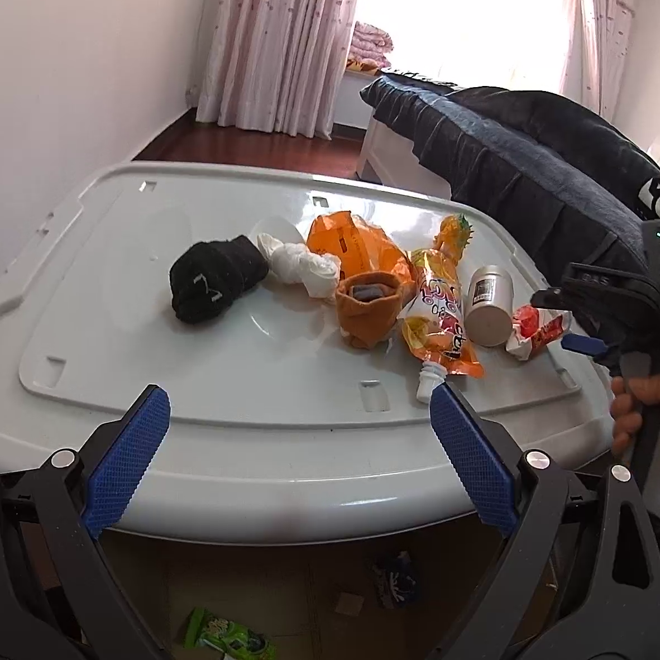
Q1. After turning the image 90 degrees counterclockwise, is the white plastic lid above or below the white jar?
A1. below

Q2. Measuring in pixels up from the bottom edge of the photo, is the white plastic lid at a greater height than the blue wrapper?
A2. yes

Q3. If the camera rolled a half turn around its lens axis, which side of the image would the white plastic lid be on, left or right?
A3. right

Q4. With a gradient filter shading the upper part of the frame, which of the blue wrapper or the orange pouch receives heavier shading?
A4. the orange pouch

